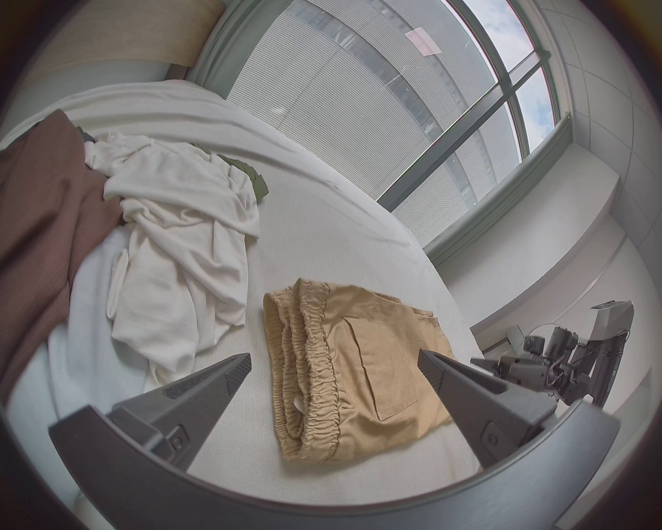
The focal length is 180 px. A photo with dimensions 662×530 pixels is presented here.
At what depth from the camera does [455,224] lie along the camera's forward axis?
151.9 cm

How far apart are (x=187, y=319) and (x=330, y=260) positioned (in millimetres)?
243

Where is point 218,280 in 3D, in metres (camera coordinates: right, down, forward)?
(-0.094, 0.013, 0.134)

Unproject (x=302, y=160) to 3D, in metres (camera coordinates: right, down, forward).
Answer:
(-0.105, -0.393, 0.610)

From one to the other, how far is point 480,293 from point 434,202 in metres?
1.07

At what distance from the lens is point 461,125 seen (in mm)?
924

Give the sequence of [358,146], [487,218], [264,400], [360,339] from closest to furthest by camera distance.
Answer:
[264,400]
[360,339]
[358,146]
[487,218]

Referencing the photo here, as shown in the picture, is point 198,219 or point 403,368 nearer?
point 198,219

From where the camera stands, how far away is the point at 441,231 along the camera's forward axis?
5.288 feet

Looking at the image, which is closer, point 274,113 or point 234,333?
point 234,333

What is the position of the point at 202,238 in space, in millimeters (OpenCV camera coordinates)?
(-112, -24, 133)

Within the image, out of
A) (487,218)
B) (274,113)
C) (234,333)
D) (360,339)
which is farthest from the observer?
(487,218)

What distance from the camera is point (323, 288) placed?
17.3 cm

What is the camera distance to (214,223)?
148 millimetres

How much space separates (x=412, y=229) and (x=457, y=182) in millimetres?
583

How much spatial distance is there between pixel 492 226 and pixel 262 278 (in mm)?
2278

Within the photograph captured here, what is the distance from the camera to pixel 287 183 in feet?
1.31

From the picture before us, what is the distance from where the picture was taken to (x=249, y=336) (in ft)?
0.49

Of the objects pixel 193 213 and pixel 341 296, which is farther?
pixel 341 296

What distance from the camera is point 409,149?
3.679 feet

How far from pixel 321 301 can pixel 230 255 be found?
97mm

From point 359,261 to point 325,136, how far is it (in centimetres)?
101.1

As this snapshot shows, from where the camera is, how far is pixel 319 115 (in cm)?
88.7
